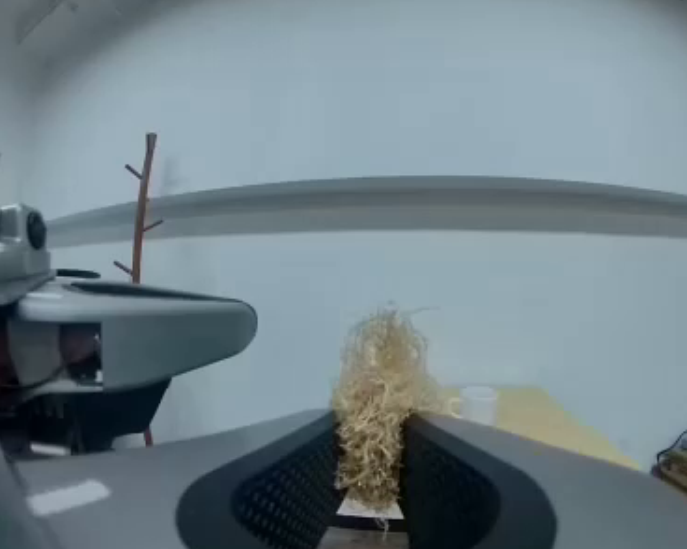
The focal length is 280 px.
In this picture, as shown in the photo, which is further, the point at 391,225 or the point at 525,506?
the point at 391,225

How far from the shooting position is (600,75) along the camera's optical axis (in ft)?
2.360

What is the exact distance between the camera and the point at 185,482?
0.050m

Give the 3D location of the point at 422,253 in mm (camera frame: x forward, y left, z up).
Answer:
(1004, -291, 79)

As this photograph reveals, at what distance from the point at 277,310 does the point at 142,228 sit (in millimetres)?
639

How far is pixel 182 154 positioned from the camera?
1.083 metres

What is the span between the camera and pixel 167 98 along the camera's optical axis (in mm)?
1123

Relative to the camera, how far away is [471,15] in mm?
846

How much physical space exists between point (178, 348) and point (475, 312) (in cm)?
102.1

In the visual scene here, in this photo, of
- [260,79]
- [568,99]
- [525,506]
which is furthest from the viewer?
[260,79]

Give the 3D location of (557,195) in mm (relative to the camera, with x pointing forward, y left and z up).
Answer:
(883, -816, 308)

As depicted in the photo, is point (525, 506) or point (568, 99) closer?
point (525, 506)

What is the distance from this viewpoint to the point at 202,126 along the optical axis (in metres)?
1.064

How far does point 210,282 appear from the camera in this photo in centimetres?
119.4

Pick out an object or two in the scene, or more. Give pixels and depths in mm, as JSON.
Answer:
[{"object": "scrubber", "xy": [379, 398], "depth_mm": 86}, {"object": "cup", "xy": [475, 402], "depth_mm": 628}]

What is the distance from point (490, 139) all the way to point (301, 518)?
3.432ft

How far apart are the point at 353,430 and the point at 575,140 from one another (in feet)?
3.840

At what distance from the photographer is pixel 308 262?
1.097m
